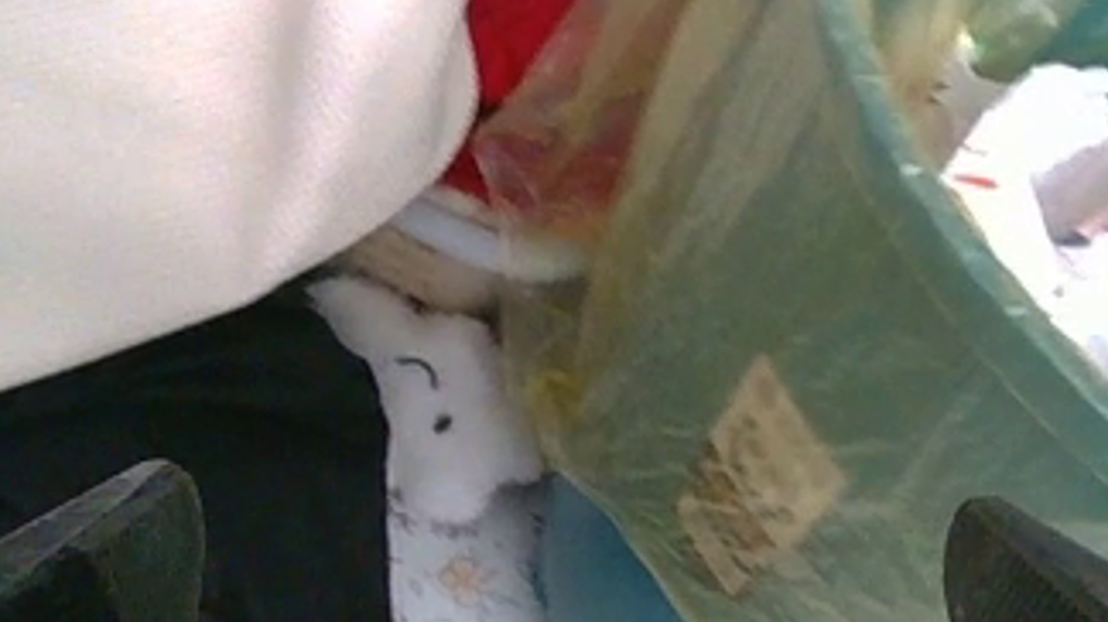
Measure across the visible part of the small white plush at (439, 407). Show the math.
Actual size ~ 8.0 cm
Edges: (392, 292), (484, 513)
Apparent size = sqrt((484 - 392)**2 + (513 - 292)**2) = 239 px
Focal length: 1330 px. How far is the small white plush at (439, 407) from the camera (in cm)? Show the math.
Depth = focal length * actual size / apparent size = 1330 * 8.0 / 239 = 44.5 cm
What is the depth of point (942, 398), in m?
0.206
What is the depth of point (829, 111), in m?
0.214
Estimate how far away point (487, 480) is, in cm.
44.5
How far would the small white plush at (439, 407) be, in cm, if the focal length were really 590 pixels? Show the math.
Depth = focal length * actual size / apparent size = 590 * 8.0 / 239 = 19.7 cm
